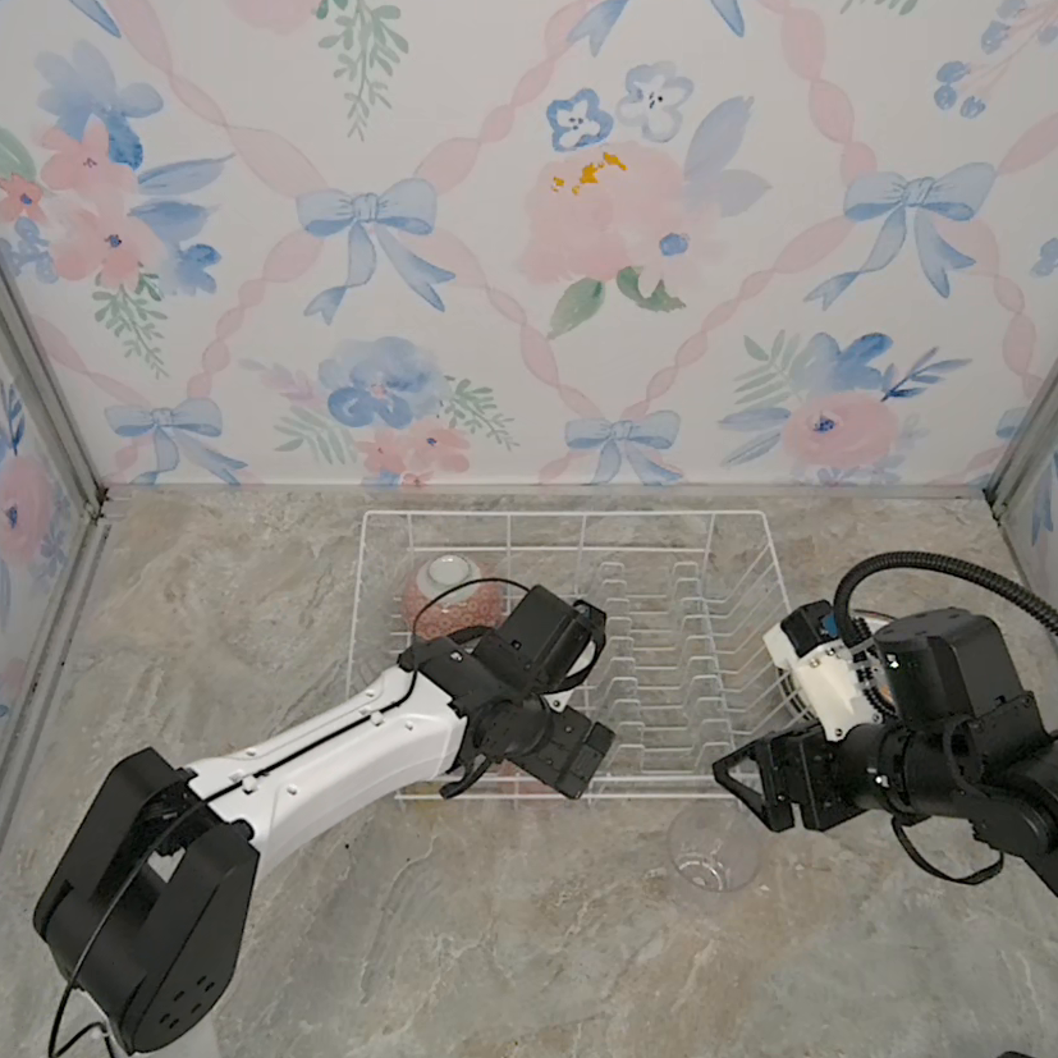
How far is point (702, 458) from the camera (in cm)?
123.7
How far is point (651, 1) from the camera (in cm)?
83.5
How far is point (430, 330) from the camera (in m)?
1.085
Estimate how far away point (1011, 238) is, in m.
1.003
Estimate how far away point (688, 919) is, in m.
0.885
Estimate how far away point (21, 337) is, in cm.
105.1
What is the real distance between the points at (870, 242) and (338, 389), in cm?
61.2
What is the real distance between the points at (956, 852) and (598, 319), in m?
0.668
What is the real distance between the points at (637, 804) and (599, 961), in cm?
16.2
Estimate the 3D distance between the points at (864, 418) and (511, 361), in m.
0.447
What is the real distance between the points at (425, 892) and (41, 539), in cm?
65.6
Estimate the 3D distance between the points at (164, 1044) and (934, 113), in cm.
98.7
